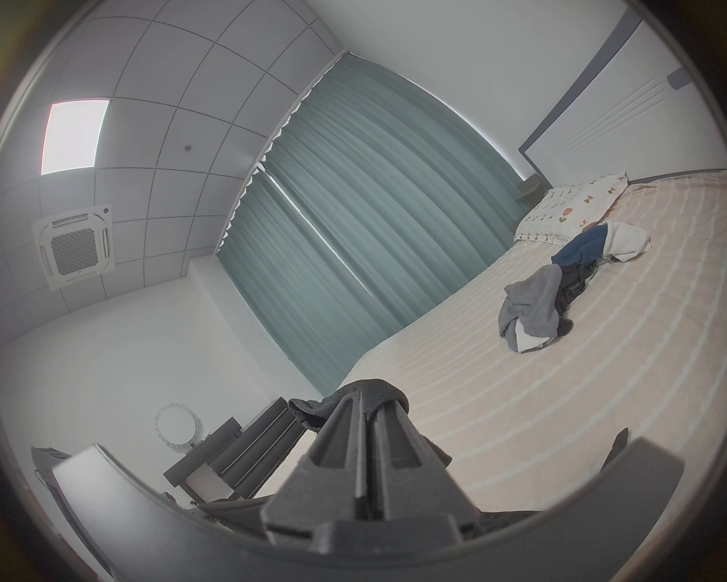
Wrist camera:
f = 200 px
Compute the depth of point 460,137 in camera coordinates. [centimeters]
125.7
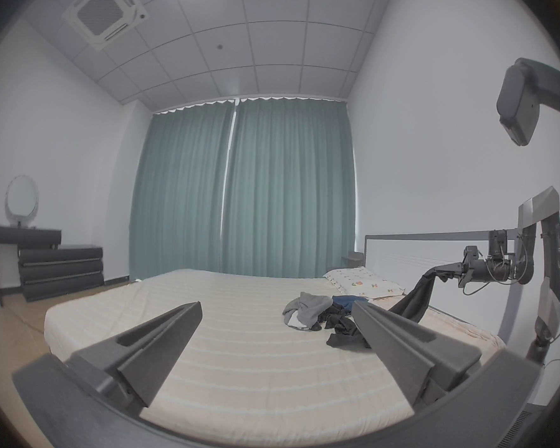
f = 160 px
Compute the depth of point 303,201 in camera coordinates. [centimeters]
200.4
